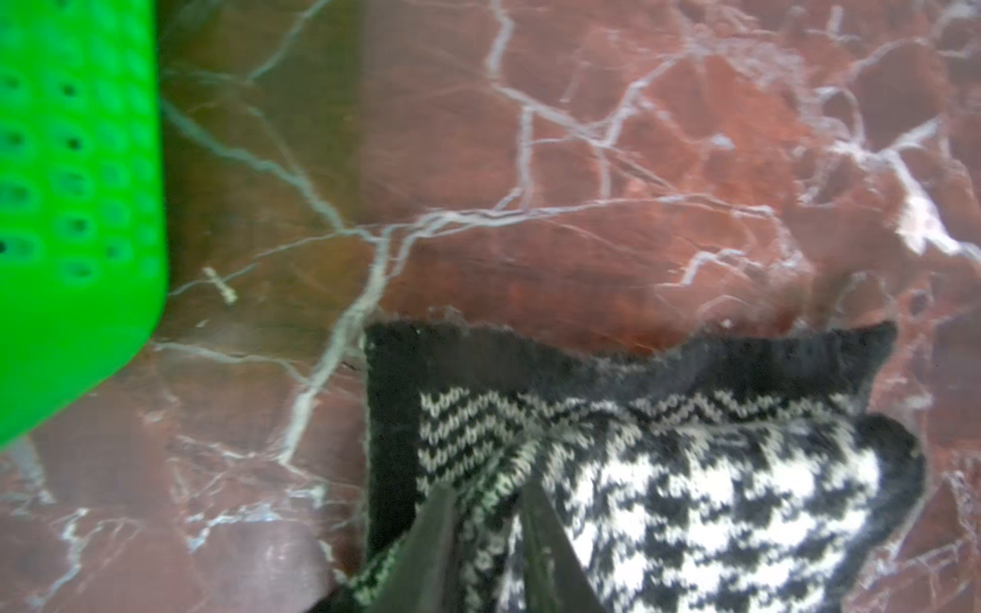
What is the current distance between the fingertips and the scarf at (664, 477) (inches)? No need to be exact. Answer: approx 3 inches
